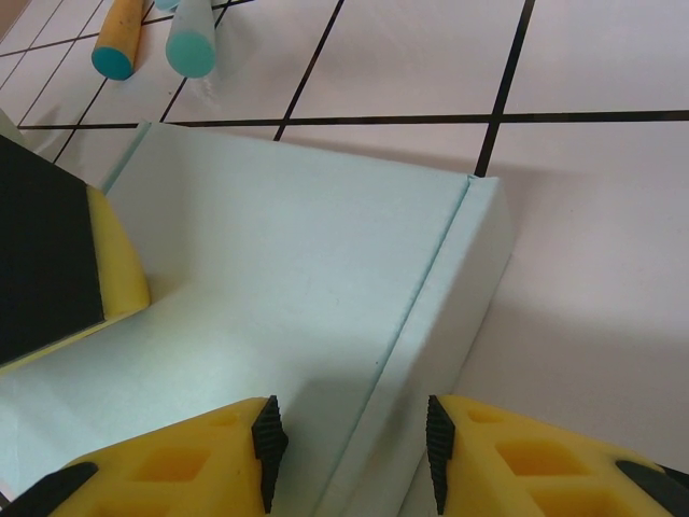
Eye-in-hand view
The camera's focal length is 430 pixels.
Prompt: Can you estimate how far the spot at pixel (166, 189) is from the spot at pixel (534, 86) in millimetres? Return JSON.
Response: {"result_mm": 137}

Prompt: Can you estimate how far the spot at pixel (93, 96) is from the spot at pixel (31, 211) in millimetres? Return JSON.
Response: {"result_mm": 282}

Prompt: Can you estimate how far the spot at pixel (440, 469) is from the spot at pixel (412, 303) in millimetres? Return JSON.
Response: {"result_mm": 34}

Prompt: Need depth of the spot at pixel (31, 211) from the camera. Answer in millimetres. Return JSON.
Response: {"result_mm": 91}

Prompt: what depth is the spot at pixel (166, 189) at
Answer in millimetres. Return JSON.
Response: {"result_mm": 152}

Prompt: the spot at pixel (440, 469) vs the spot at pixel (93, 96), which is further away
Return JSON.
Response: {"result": "spot at pixel (93, 96)"}

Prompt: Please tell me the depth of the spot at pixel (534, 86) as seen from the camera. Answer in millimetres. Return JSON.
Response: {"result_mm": 151}

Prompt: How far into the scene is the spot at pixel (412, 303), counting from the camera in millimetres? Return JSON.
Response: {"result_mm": 95}

